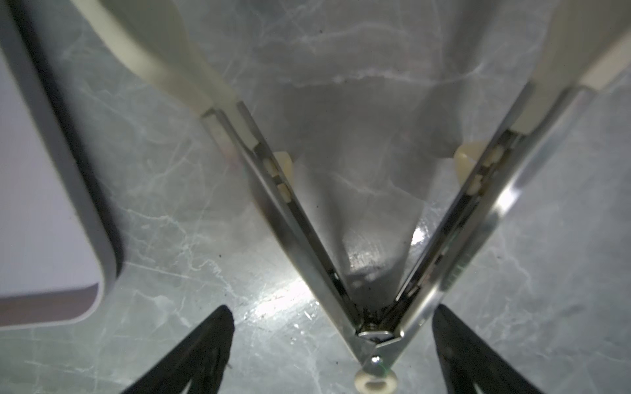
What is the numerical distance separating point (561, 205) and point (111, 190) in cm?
22.2

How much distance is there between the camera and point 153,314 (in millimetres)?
132

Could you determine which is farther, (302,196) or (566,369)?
(566,369)

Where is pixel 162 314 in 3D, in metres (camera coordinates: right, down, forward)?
(-0.101, 0.070, 0.132)

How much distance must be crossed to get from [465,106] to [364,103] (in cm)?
4.3

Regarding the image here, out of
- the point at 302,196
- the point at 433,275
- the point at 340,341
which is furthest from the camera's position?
the point at 340,341

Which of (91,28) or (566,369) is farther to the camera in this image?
(566,369)

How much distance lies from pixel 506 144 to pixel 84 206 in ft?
0.574

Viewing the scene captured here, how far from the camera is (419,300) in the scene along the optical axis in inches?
3.64

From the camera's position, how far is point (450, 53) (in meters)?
0.091

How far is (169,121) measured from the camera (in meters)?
0.102

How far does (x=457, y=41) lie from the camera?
0.089 metres

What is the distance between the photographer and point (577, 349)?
129 millimetres

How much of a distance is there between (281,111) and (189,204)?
6.6cm

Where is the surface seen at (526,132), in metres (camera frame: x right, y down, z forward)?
(0.056, -0.016, 0.064)

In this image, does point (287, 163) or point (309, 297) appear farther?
point (309, 297)

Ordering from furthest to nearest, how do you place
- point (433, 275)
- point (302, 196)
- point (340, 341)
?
point (340, 341), point (302, 196), point (433, 275)

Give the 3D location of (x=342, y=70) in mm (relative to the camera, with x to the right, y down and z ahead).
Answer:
(5, -48, 94)

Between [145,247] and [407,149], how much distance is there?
145mm

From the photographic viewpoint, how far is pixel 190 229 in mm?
116

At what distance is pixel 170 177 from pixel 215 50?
0.198ft

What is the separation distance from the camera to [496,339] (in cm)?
12.9

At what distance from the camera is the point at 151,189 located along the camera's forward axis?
0.111 metres
